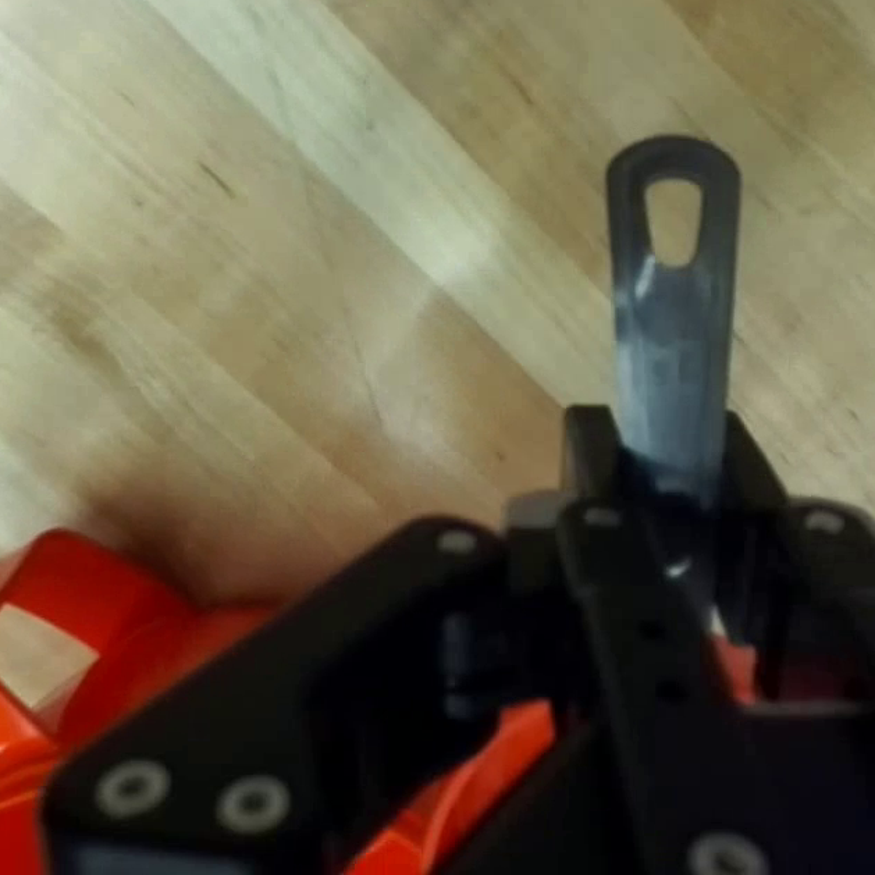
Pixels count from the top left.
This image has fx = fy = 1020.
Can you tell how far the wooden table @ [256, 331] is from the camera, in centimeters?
24.4

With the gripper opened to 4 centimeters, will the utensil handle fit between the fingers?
yes

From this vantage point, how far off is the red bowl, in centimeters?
24.7

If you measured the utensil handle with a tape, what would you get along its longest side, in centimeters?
5.3

